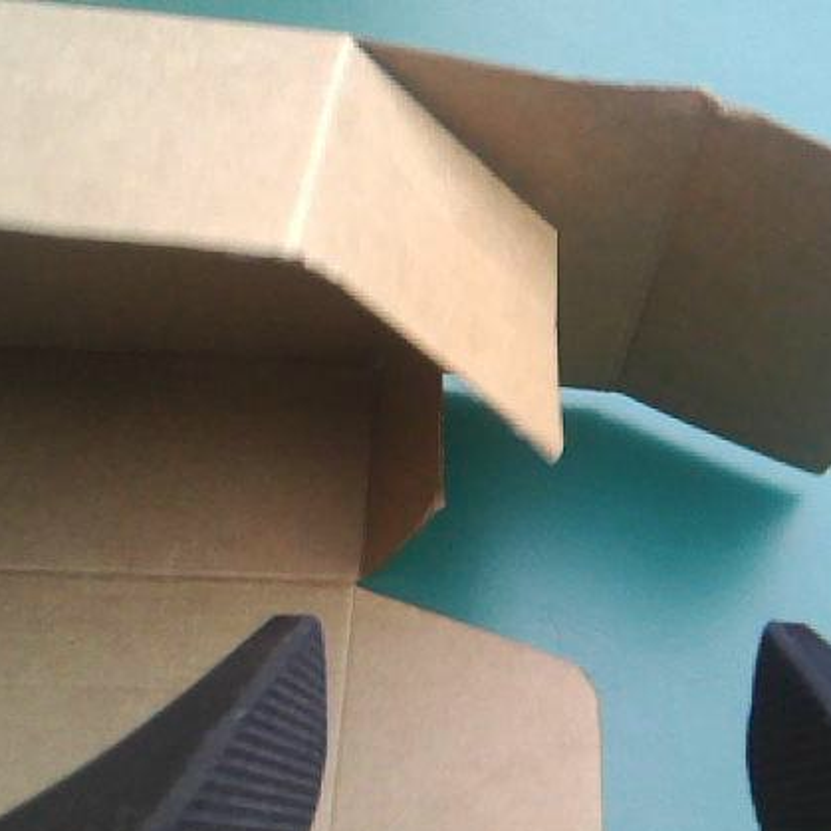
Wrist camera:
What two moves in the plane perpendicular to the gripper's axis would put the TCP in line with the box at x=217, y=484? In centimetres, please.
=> left: 12.7 cm, down: 8.6 cm
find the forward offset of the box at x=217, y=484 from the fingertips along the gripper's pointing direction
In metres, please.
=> approx. 0.256 m
